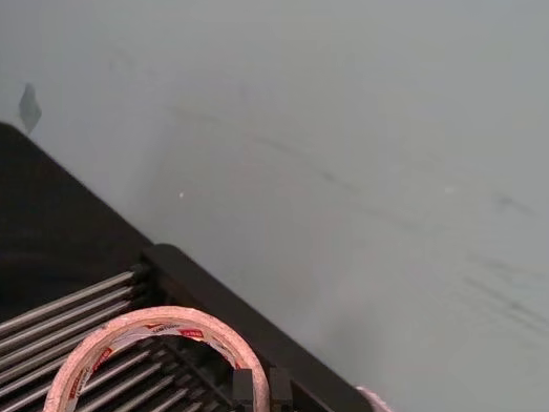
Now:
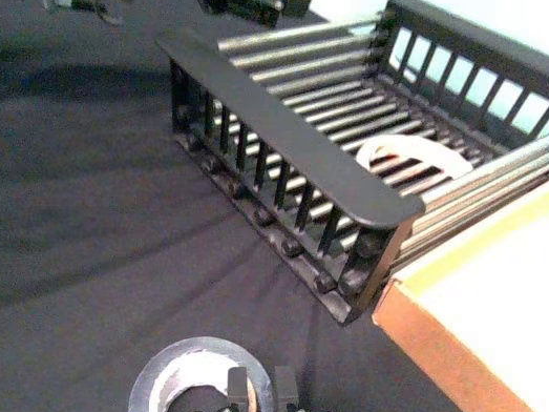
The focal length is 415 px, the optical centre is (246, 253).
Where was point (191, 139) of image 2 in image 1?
out of view
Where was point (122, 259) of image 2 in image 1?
out of view
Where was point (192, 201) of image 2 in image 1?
out of view
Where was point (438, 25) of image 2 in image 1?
[190, 294]
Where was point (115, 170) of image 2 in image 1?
out of view
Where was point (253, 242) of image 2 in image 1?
out of view
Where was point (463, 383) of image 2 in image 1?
out of view
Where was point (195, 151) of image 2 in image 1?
out of view
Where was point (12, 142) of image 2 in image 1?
out of view
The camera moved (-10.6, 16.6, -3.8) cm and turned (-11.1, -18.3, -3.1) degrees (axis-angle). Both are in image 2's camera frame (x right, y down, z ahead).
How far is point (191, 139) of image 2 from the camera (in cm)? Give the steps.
Same point in image 1: out of view, so can't triangulate
Estimated depth ≈ 33.6 cm
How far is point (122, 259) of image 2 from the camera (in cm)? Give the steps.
Same point in image 1: out of view, so can't triangulate
Estimated depth ≈ 26.1 cm
